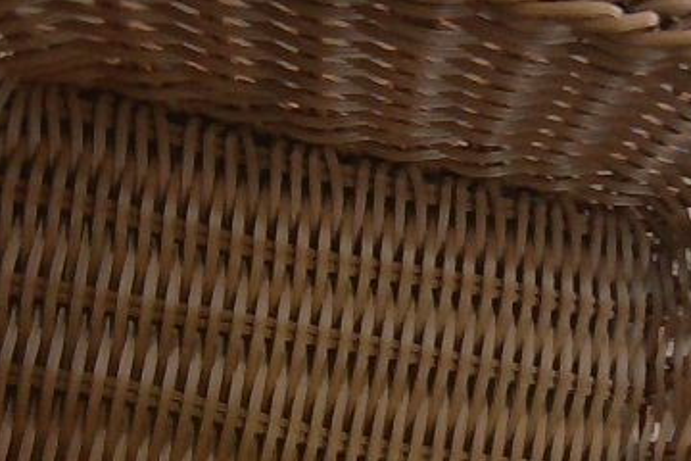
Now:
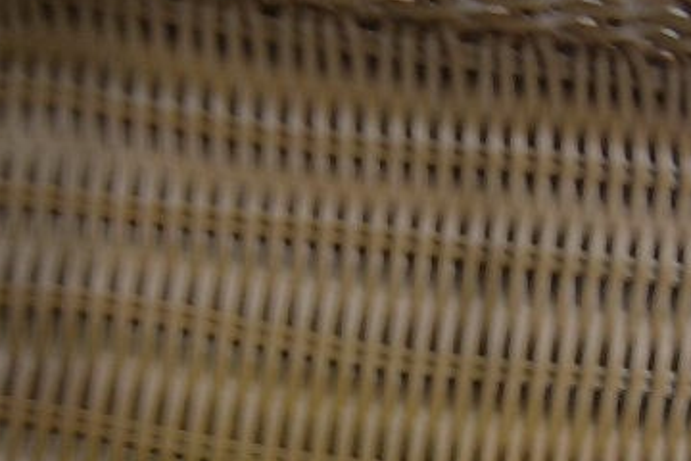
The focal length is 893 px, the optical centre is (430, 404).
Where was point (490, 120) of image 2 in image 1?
[445, 248]
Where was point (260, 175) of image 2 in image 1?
[246, 282]
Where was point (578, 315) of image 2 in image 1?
[509, 416]
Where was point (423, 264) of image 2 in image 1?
[383, 365]
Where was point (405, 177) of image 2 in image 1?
[372, 291]
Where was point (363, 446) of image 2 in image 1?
out of view
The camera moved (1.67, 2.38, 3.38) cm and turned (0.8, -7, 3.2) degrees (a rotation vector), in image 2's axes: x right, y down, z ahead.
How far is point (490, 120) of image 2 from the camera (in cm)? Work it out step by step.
Match in image 1: (445, 248)
Lens distortion: small
Without the rotation = (445, 248) rotated by (-0.8, 7, -3.2) degrees = (546, 256)
Disparity in y = 256 - 120 = 136 px
Pixels from centre = 256 - 404 = -148 px
Depth = (focal length × move down - pixels from centre × move ahead) / disparity = (893 × 2.38 - (-148) × 3.38) / 136 = (2125.34 - (-500.24)) / 136 = 2625.58 / 136 = 19.3 cm
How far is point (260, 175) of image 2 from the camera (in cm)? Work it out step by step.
Match in image 1: (246, 282)
Lens distortion: small
Without the rotation = (246, 282) rotated by (-0.8, 7, -3.2) degrees = (352, 304)
Disparity in y = 304 - 175 = 129 px
Pixels from centre = 304 - 404 = -100 px
Depth = (focal length × move down - pixels from centre × move ahead) / disparity = (893 × 2.38 - (-100) × 3.38) / 129 = (2125.34 - (-338)) / 129 = 2463.34 / 129 = 19.1 cm
